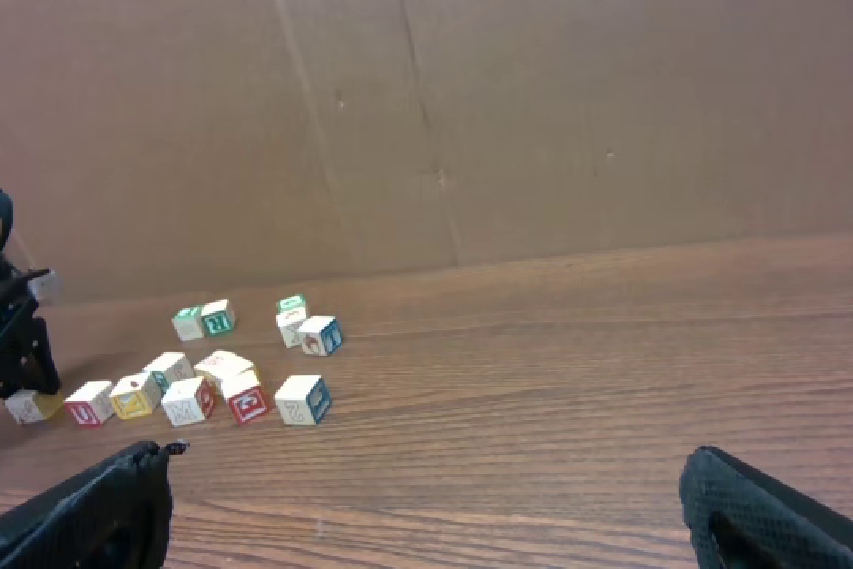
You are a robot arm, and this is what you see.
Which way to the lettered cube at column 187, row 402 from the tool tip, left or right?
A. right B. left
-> B
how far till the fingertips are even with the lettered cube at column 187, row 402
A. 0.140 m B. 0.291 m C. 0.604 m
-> B
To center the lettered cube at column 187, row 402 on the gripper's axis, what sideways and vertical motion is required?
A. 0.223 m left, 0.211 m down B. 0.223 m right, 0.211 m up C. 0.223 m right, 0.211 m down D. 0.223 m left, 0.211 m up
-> A
